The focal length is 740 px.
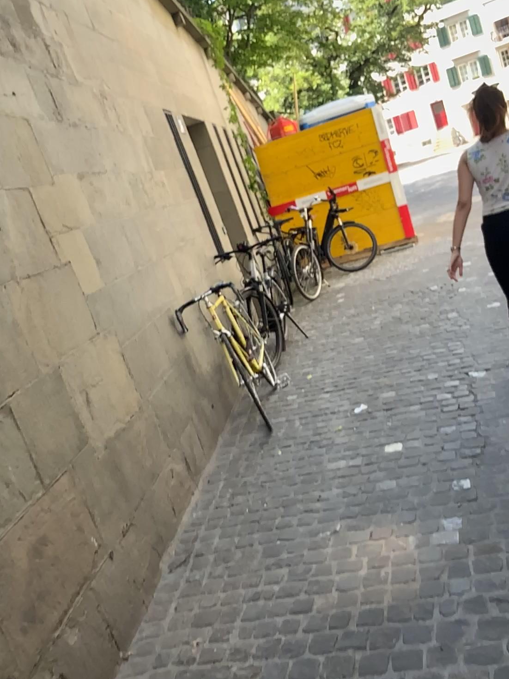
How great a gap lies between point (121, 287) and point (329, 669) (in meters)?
2.21

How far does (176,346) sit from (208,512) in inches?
47.0

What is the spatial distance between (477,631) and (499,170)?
2.41 meters

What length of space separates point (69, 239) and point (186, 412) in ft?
4.43

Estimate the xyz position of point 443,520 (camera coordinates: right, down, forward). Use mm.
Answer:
(748, 714, 2941)

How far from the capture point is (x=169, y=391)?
4093 mm

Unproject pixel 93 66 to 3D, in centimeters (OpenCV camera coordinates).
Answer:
(-105, -177, 481)

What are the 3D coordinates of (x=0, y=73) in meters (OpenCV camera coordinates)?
(-1.09, -1.14, 3.19)

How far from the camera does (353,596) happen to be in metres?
2.60

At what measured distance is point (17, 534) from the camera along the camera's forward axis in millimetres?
2293

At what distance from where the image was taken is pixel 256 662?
7.85ft

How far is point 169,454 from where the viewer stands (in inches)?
149

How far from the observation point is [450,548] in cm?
273

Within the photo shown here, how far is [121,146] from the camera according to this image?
15.3 ft

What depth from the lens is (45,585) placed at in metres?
2.33

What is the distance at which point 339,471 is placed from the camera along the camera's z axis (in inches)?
146

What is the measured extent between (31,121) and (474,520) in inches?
101

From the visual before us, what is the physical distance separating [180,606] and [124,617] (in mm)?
222
